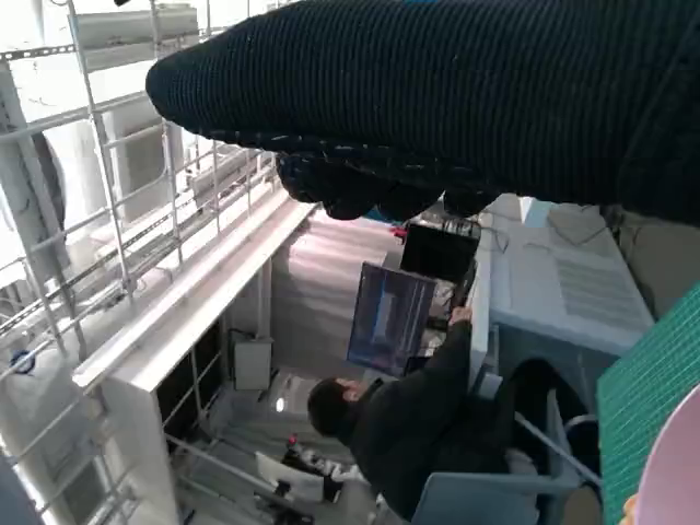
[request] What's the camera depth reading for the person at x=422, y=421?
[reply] 1186 millimeters
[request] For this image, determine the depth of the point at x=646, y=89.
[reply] 52 millimeters
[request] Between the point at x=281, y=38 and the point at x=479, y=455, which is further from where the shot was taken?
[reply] The point at x=479, y=455
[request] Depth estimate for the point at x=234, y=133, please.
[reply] 78 millimeters
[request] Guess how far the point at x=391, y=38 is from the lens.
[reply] 63 millimeters
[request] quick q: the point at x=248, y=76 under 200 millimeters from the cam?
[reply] Yes
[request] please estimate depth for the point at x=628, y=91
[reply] 53 millimeters
